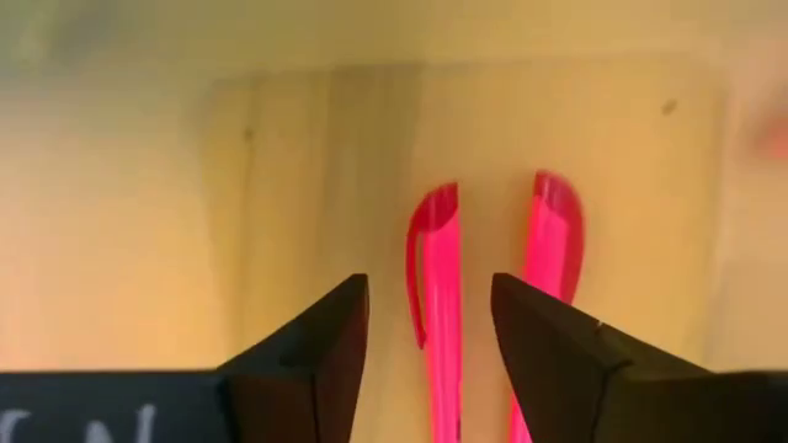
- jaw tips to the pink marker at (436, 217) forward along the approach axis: 22 millimetres
